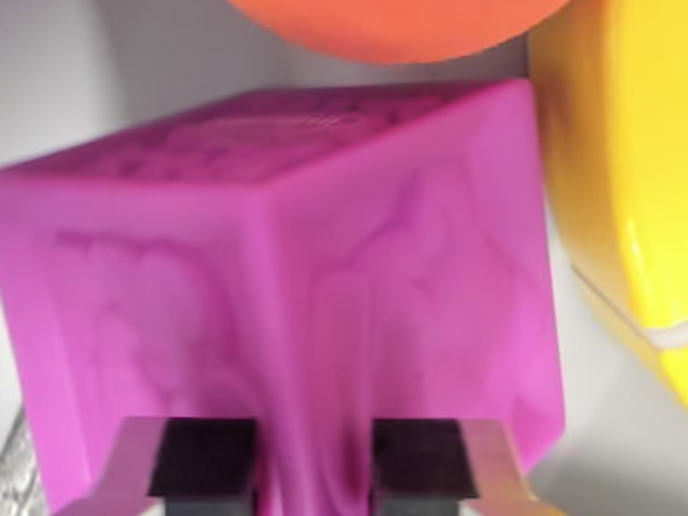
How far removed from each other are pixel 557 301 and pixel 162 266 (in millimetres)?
85

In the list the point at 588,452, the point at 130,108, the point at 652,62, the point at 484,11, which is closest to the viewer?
the point at 484,11

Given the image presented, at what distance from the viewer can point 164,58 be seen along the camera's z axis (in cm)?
14.9

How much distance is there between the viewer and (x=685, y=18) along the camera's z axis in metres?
0.11

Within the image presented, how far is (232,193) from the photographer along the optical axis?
3.60 inches

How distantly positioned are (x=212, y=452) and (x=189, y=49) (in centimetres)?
7.7

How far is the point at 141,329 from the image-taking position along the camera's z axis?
10.5 centimetres

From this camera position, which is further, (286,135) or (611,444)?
(611,444)

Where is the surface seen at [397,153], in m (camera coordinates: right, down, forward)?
(0.006, -0.012, 0.106)

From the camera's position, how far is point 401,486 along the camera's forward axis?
0.298 ft

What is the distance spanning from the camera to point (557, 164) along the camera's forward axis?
0.14m

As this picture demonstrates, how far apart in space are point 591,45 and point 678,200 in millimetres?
24

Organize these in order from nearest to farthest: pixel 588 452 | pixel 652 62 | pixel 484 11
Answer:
1. pixel 484 11
2. pixel 652 62
3. pixel 588 452

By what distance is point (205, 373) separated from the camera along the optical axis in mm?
101

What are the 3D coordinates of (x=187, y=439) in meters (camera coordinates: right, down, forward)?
(-0.016, 0.019, 0.096)

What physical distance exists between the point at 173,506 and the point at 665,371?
3.08 inches

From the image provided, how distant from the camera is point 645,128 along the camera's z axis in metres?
0.12

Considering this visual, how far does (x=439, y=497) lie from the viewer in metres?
0.09

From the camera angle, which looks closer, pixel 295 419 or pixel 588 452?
pixel 295 419

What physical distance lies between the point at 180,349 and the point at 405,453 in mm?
27

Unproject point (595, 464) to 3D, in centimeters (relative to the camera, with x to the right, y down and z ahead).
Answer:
(4.7, 3.9, 17.4)

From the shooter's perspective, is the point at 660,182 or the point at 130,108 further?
the point at 130,108
